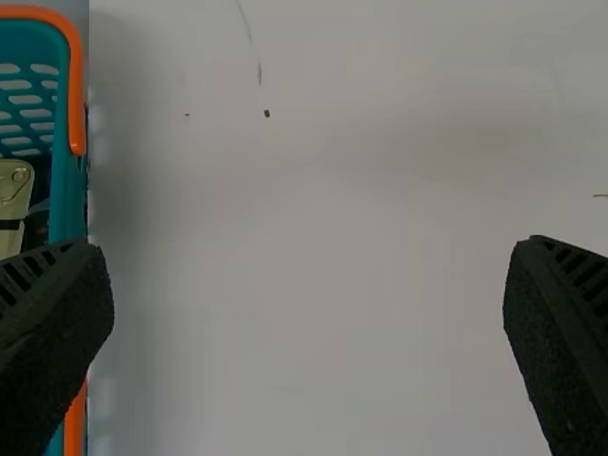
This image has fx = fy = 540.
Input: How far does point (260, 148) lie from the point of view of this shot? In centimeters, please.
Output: Approximately 39.4 centimeters.
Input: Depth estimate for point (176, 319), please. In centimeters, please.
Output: Approximately 35.7 centimeters.
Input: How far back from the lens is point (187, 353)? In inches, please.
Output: Approximately 13.8 inches.
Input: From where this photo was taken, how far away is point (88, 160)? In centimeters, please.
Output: Approximately 39.4 centimeters.
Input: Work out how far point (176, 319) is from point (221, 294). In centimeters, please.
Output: Approximately 3.2 centimeters.
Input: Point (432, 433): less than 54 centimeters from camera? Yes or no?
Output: Yes.
